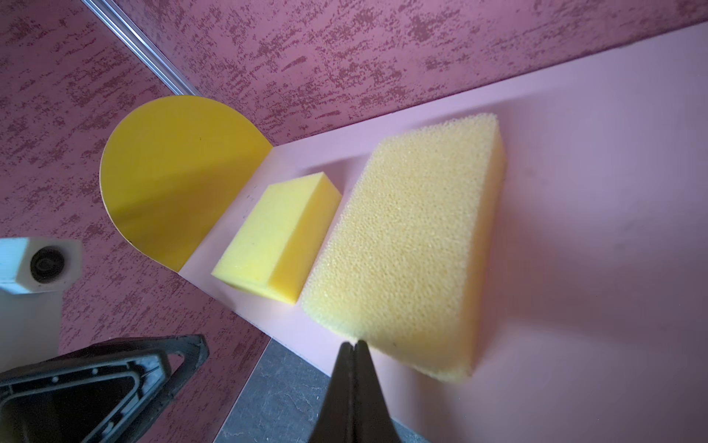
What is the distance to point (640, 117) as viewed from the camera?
108 mm

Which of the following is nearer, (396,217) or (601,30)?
(396,217)

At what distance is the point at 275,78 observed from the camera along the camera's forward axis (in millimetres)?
419

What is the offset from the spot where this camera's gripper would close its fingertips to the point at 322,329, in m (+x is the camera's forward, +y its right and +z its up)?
(0.040, -0.014, -0.007)

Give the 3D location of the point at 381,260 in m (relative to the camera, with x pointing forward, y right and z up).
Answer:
(0.105, 0.013, -0.018)

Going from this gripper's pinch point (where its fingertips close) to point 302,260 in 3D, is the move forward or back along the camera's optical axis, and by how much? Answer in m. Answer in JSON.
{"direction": "forward", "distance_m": 0.067}

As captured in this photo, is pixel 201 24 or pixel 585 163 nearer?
pixel 585 163

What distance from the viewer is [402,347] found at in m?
0.083

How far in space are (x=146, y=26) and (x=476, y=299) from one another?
0.705m

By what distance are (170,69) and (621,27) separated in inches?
28.55

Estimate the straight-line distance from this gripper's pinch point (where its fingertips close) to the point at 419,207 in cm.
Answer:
6.5

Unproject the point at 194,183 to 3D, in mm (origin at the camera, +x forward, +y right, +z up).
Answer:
(301, -188, 36)

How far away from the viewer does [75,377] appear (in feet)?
0.407

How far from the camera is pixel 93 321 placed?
1.649ft

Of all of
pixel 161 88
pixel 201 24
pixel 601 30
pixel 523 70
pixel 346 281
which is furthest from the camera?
pixel 161 88

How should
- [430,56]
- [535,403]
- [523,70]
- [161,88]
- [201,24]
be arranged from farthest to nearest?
[161,88] → [201,24] → [430,56] → [523,70] → [535,403]

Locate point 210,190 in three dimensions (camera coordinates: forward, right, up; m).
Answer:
(0.314, -0.175, 0.029)

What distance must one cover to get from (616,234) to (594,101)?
7.5 cm

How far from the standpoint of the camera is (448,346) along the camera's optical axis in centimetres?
7.7

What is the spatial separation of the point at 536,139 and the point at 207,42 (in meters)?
0.521

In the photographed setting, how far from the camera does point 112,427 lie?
0.121m

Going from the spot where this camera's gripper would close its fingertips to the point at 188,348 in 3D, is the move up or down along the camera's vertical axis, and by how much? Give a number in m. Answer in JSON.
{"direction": "down", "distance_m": 0.031}

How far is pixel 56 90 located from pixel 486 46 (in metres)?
0.703

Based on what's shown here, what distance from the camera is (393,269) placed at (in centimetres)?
9.9

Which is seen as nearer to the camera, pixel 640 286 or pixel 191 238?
pixel 640 286

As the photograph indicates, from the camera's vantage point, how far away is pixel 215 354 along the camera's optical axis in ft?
2.219

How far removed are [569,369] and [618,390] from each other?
0.010 meters
